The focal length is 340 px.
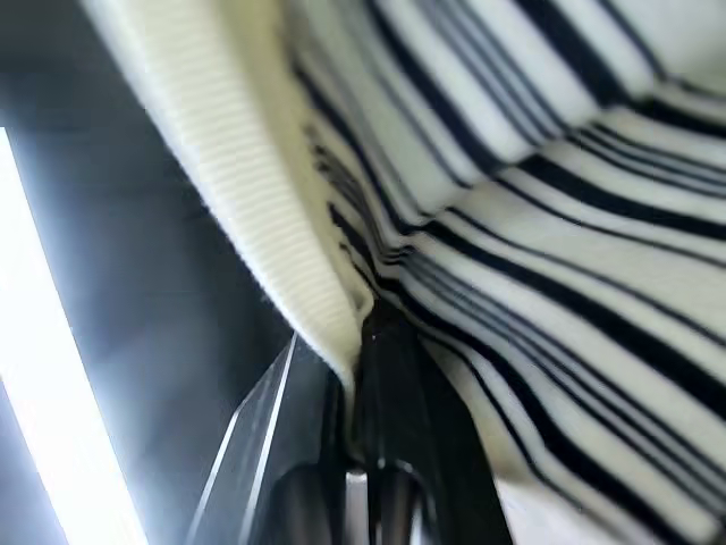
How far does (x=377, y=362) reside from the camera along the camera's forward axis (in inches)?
2.38

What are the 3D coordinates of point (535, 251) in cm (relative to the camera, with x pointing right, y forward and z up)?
(4.0, 8.0, 0.9)

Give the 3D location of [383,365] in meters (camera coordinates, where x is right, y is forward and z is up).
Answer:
(0.003, 0.060, -0.013)

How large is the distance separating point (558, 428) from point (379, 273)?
51mm

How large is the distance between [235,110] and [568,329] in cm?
8.2

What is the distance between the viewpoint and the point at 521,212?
76 millimetres

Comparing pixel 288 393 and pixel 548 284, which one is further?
pixel 548 284

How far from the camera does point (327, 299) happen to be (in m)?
0.065

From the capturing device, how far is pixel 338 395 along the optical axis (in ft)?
0.195

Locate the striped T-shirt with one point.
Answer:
[567,249]

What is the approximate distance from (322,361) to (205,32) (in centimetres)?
7.3

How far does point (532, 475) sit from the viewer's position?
6.9 cm

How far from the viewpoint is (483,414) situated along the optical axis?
0.075m

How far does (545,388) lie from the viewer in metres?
0.072

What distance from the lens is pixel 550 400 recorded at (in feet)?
0.236

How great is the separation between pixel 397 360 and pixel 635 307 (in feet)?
0.151
